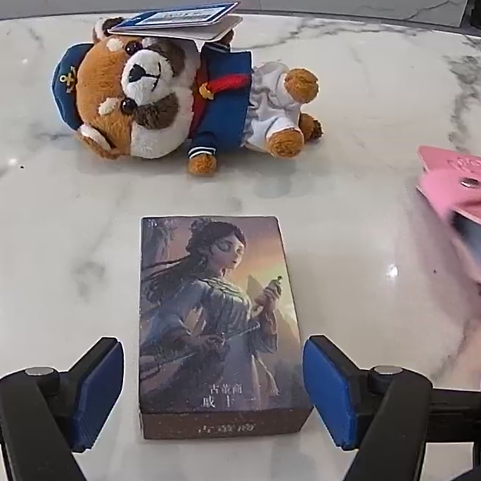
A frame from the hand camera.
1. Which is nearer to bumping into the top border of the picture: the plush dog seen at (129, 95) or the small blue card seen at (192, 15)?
The small blue card
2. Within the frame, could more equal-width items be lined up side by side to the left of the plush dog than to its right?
No
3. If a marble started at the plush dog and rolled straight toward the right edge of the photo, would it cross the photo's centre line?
Yes
